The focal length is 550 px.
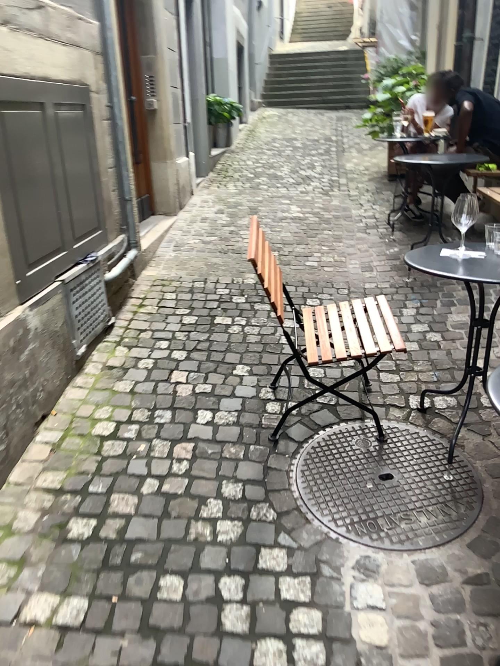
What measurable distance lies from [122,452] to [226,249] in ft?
7.85

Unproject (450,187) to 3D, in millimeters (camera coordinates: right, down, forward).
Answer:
(1600, -1099, 4395)

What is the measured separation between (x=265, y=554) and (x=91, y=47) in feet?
9.25

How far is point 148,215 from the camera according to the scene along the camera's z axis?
16.4 ft

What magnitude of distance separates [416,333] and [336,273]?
1.05 meters

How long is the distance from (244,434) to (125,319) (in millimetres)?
1257

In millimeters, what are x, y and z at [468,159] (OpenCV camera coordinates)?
(1648, -1253, 4152)

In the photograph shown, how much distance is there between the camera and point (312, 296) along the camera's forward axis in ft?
12.0

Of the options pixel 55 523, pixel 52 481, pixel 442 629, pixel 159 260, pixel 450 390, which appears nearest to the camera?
pixel 442 629

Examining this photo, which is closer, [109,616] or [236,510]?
[109,616]

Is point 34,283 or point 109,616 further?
point 34,283

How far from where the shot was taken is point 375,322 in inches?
88.5

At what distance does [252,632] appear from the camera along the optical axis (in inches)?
61.3

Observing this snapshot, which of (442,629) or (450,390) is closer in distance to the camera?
(442,629)

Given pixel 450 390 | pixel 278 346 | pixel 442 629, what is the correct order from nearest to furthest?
pixel 442 629
pixel 450 390
pixel 278 346

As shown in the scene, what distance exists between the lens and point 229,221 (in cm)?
488

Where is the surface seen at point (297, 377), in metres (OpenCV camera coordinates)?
(0.23, 0.25, 2.68)

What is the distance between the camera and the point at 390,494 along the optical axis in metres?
2.03

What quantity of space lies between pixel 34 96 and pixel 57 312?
941mm

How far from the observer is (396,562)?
1.76 metres

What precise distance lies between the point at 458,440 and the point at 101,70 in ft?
9.15

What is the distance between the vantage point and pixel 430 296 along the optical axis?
3.48 meters

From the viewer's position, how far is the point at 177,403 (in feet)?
8.34
